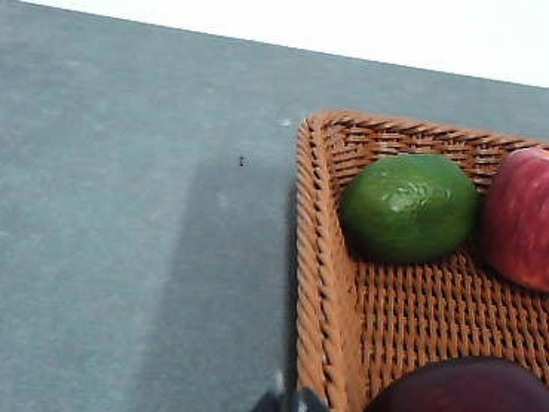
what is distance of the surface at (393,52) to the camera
0.718 m

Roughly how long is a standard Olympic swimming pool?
50 metres

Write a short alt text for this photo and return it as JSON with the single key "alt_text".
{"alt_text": "A brown woven basket holding a green fruit, a red fruit and a dark purplish item on a grey surface."}

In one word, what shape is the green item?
Oval

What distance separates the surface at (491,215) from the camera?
0.349 m

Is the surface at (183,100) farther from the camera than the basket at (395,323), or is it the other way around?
the surface at (183,100)

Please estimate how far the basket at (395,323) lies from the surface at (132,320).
0.124 m

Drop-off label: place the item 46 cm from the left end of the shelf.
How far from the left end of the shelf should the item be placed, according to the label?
The item should be placed 46 cm from the left end of the shelf.

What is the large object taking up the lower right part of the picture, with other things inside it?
A brown woven basket

